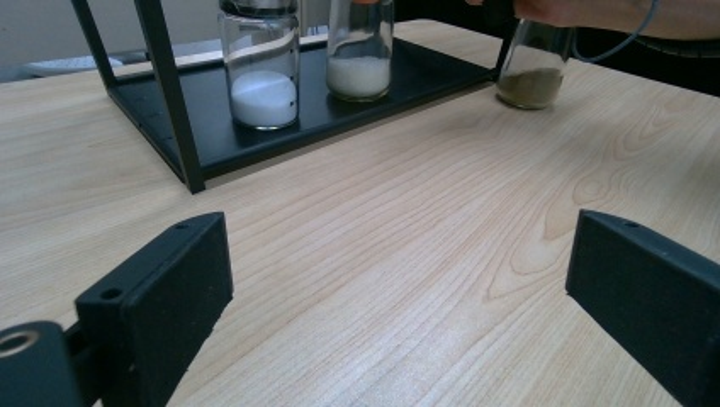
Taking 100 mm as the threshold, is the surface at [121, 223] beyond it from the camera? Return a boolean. true
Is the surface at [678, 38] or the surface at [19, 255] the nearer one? the surface at [19, 255]
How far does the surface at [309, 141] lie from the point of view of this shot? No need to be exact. 312 mm
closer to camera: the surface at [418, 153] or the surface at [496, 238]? the surface at [496, 238]
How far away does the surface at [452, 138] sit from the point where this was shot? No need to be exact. 350 mm
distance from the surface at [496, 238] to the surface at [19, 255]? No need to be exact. 272 mm
